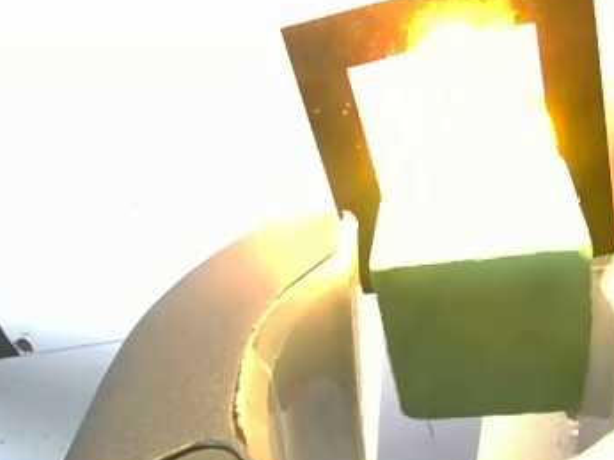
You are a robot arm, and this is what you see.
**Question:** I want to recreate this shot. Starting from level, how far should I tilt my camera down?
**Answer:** ~60 deg

